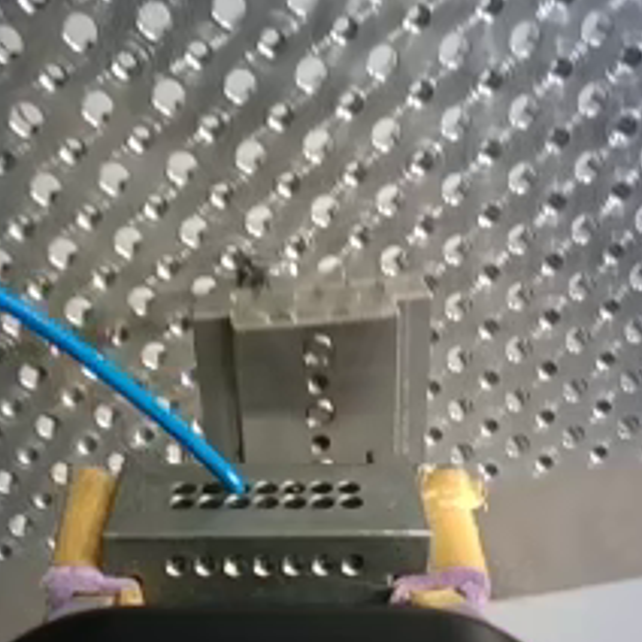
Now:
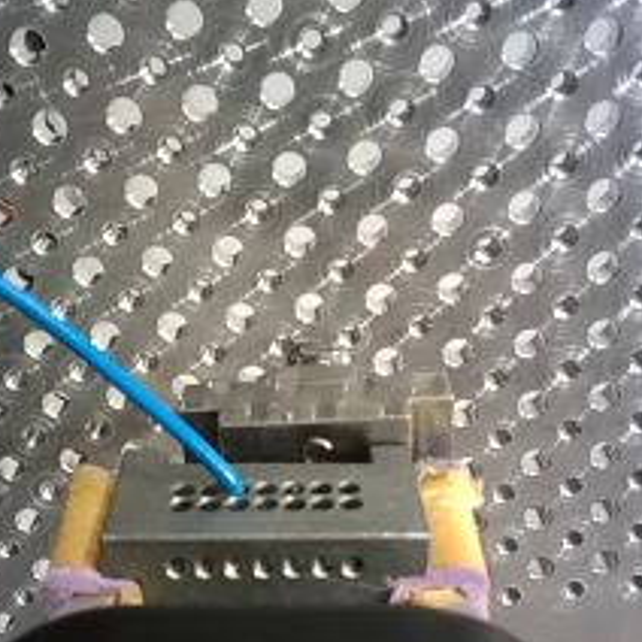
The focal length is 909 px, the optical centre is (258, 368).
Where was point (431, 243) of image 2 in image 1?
[371, 157]
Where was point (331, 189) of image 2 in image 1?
[279, 105]
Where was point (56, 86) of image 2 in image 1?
[12, 3]
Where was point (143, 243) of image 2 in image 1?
[100, 161]
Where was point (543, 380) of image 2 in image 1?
[468, 283]
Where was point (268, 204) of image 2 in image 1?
[219, 120]
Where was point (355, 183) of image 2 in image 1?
[302, 99]
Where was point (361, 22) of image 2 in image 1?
out of view
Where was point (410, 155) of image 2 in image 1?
[353, 72]
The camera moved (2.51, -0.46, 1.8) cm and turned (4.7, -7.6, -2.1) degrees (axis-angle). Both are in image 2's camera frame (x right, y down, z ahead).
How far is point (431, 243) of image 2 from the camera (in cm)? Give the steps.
Same point in image 1: (371, 157)
Lens distortion: small
With the camera's turn undone = (371, 157) rotated by (-4.7, 7.6, 2.1) degrees = (500, 236)
Parallax in x = 500 - 431 = 69 px
Pixels from centre = 500 - 258 = 242 px
Depth = (focal length × move right - pixels from centre × move ahead) / parallax = (909 × 2.51 - 242 × 1.8) / 69 = (2281.59 - 435.6) / 69 = 1845.99 / 69 = 26.8 cm
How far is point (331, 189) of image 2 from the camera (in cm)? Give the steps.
Same point in image 1: (279, 105)
Lens distortion: small
With the camera's turn undone = (279, 105) rotated by (-4.7, 7.6, 2.1) degrees = (407, 185)
Parallax in x = 407 - 331 = 76 px
Pixels from centre = 407 - 258 = 149 px
Depth = (focal length × move right - pixels from centre × move ahead) / parallax = (909 × 2.51 - 149 × 1.8) / 76 = (2281.59 - 268.2) / 76 = 2013.39 / 76 = 26.5 cm
